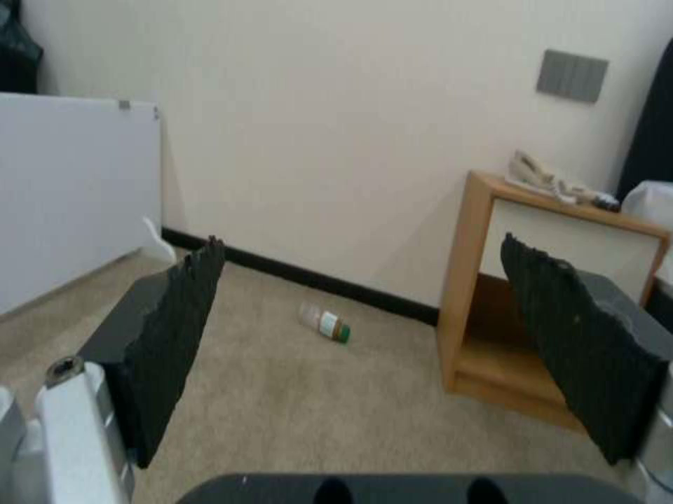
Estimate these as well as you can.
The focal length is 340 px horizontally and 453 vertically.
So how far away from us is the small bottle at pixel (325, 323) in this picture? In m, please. about 1.044 m
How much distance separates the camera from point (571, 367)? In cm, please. about 9.7 cm
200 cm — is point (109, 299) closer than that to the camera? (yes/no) yes
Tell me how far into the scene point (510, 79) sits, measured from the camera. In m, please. about 1.010 m
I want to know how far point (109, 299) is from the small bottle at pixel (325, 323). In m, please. about 0.636 m
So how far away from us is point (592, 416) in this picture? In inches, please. about 3.6 in
